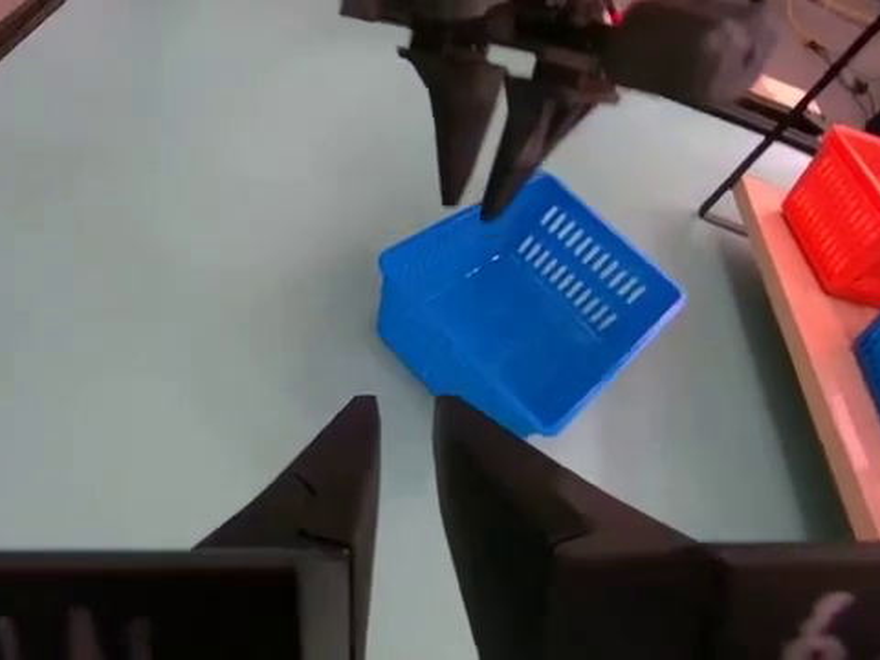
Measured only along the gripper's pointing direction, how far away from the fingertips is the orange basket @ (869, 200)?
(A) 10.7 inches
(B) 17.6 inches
A
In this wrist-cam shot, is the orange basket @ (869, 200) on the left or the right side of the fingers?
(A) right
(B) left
A
